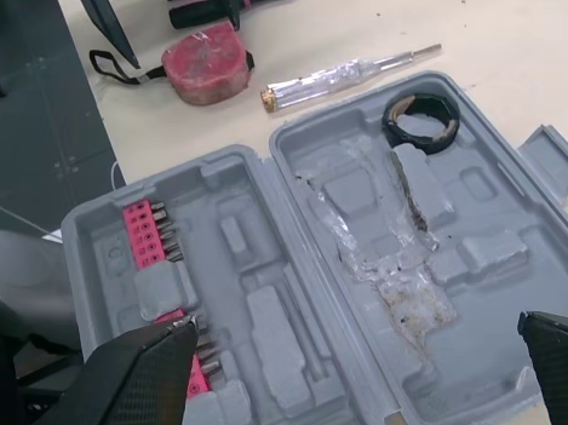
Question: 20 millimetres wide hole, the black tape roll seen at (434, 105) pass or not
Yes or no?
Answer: No.

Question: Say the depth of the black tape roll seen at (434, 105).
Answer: It's roughly 11.5 inches from the lens.

